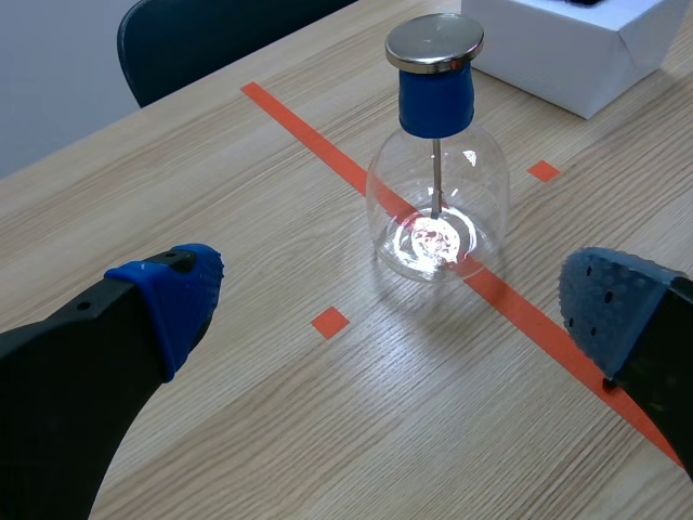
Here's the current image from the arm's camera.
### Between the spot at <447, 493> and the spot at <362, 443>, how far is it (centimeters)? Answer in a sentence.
The vector from the spot at <362, 443> to the spot at <447, 493> has a length of 5.3 cm.

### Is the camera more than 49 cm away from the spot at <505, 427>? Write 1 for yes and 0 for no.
0

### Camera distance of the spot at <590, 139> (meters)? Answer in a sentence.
The z-distance from the camera to the spot at <590, 139> is 0.362 m.

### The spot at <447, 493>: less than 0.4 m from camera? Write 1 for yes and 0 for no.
1

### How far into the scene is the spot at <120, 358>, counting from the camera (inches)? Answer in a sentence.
In camera coordinates, the spot at <120, 358> has a depth of 3.1 in.

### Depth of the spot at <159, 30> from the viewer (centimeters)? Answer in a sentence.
The estimated depth of the spot at <159, 30> from the camera is 50.0 cm.

